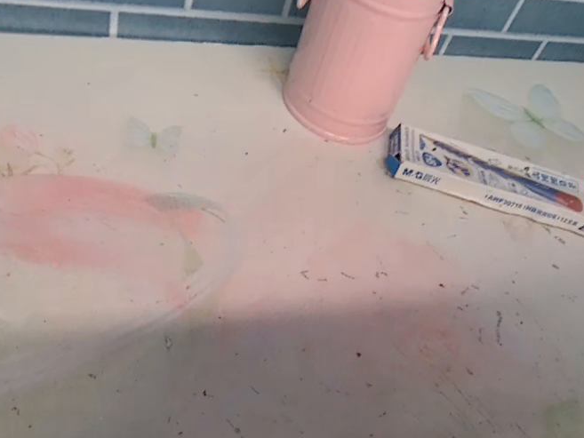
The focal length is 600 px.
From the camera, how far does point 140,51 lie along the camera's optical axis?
1.694 ft

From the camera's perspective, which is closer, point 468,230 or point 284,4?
point 468,230

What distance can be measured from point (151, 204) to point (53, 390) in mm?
146

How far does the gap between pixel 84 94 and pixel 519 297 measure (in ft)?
1.144

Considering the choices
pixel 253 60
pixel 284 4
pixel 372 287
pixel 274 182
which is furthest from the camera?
pixel 284 4

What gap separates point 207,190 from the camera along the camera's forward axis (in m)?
0.427

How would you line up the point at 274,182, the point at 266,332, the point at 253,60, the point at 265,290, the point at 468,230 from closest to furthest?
the point at 266,332
the point at 265,290
the point at 274,182
the point at 468,230
the point at 253,60

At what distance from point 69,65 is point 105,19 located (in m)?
0.082

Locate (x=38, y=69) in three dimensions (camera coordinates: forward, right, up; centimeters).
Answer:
(46.3, -19.4, 10.2)

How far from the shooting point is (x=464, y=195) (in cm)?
50.4

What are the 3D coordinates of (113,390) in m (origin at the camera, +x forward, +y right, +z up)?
(0.302, -0.096, -0.086)

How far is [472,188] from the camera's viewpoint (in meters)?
0.501

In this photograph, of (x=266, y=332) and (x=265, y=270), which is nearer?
(x=266, y=332)

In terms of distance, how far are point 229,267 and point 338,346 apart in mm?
84

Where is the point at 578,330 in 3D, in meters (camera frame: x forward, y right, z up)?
(0.444, 0.201, -0.078)

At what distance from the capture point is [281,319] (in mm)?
369

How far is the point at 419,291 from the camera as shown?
0.421 metres

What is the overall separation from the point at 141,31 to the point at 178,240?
248 mm

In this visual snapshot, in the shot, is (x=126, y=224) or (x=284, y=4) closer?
(x=126, y=224)

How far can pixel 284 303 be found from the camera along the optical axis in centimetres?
37.9

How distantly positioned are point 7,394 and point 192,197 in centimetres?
18.2

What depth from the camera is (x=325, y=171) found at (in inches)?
18.90

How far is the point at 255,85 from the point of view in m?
0.530
